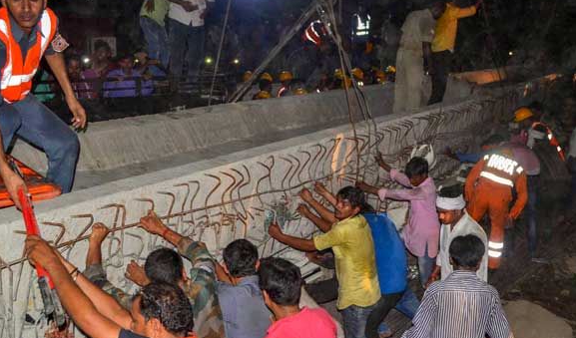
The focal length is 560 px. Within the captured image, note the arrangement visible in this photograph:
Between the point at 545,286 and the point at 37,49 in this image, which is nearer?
the point at 37,49

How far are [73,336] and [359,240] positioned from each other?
2096mm

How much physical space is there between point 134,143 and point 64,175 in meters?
1.95

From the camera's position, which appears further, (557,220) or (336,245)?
(557,220)

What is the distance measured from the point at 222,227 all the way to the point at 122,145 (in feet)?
6.36

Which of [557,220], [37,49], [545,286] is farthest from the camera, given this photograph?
[557,220]

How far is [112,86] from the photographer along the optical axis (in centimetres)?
795

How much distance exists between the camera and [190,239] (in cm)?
355

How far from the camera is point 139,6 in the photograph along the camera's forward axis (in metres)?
10.9

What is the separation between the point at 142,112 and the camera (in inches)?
306

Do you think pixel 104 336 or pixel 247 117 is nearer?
pixel 104 336

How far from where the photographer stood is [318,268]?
5428 mm

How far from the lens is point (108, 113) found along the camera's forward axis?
7344mm

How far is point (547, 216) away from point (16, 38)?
8002 millimetres

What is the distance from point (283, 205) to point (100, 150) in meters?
1.94

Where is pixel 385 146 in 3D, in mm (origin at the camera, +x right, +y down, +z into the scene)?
(1061, -249, 6106)

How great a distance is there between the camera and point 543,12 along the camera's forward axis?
1870 cm

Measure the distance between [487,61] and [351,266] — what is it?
43.3 ft

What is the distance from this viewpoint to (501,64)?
15.8m

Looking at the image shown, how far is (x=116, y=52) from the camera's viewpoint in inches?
417

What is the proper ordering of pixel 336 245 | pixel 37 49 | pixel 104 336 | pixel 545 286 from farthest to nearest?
1. pixel 545 286
2. pixel 336 245
3. pixel 37 49
4. pixel 104 336

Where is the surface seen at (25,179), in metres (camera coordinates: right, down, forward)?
(-1.73, 0.07, 3.65)

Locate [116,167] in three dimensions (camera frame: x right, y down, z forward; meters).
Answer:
(-1.70, -0.02, 5.50)
